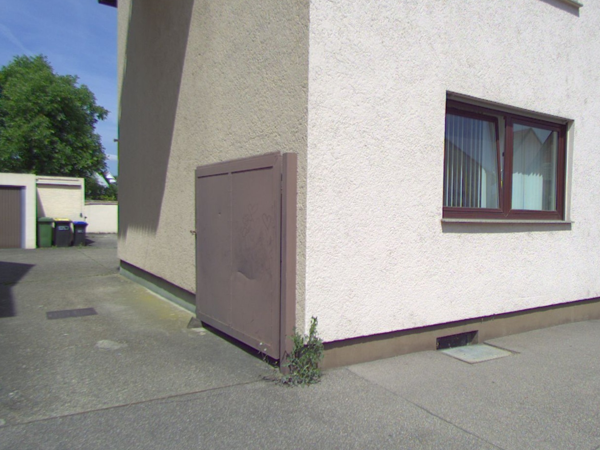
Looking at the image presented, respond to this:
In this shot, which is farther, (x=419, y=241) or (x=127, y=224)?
(x=127, y=224)

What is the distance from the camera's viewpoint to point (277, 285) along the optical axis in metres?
4.48

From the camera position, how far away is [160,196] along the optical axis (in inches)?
329

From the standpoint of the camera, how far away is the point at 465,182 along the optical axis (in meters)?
5.62

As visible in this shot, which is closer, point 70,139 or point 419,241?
point 419,241

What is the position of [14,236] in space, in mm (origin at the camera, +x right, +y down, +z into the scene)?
(-9996, 391, 18107)

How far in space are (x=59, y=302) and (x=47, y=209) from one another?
506 inches

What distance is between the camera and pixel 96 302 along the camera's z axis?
26.1ft

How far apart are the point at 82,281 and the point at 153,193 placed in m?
3.04

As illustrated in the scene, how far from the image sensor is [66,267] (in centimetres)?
1297

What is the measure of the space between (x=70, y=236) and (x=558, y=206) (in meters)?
18.3

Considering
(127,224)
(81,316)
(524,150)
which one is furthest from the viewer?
(127,224)

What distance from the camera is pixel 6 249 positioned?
58.1 feet

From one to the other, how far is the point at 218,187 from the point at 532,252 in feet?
12.8

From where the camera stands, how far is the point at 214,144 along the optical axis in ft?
20.1

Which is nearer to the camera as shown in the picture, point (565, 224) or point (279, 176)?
point (279, 176)

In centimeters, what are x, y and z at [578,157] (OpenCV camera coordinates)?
(374, -88, 627)

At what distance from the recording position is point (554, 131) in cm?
665

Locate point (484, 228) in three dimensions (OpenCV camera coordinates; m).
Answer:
(2.09, 0.04, 5.35)

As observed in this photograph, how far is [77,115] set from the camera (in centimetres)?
3700

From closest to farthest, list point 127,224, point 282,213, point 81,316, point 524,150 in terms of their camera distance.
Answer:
point 282,213
point 524,150
point 81,316
point 127,224

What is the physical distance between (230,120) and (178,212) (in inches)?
90.0

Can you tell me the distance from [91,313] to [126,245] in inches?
152
